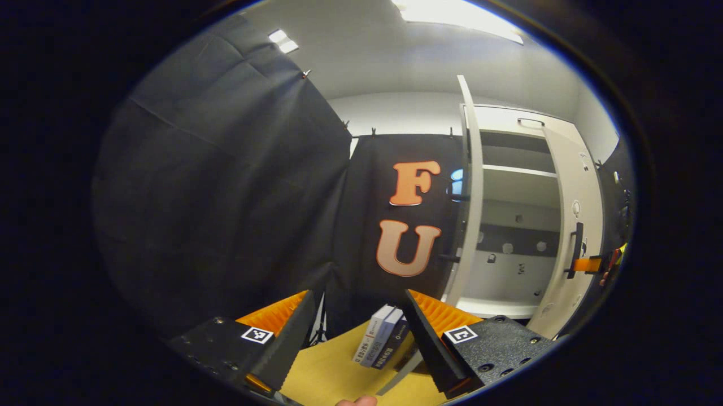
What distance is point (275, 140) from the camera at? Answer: 53.5 cm.
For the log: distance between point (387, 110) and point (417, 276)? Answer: 171.5 cm.
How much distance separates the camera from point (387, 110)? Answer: 160.6 cm.
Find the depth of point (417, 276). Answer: 80.9 cm.
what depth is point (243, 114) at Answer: 39.3 cm.
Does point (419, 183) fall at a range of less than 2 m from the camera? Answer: Yes.
